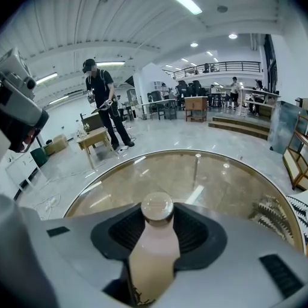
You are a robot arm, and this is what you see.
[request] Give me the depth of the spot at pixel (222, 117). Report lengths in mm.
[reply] 1955 millimeters.
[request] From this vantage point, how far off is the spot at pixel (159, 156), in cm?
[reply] 37.5 centimeters.
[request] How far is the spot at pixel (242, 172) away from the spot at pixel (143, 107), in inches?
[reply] 187.2 inches.
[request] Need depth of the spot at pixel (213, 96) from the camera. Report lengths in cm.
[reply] 357.7 centimeters.
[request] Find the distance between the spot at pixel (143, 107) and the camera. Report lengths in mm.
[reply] 4273 millimeters.
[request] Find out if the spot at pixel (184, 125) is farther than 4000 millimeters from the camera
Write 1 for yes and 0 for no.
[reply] 0
